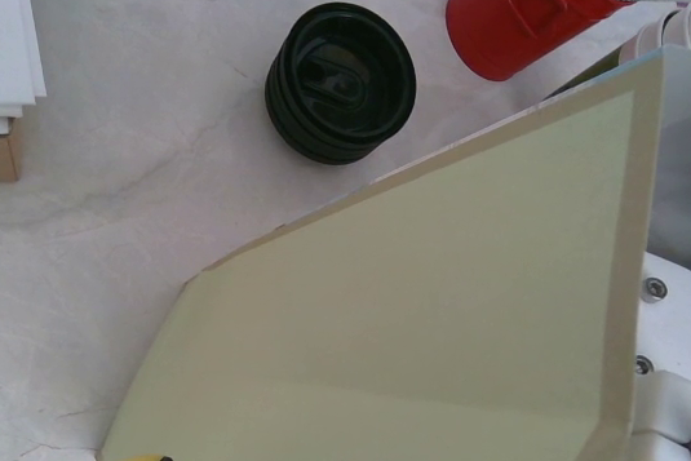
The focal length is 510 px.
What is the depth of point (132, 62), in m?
0.309
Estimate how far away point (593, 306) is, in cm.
6.0
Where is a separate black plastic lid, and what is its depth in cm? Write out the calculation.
Pixel: (340, 91)
Edge pixels: (285, 137), (393, 30)
Size in pixels = sqrt((393 - 285)^2 + (137 - 30)^2) = 152 px
Real size ≈ 9.6 cm
Depth = focal length * real size / size in pixels = 510 * 9.6 / 152 = 32.2 cm
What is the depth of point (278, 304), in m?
0.143
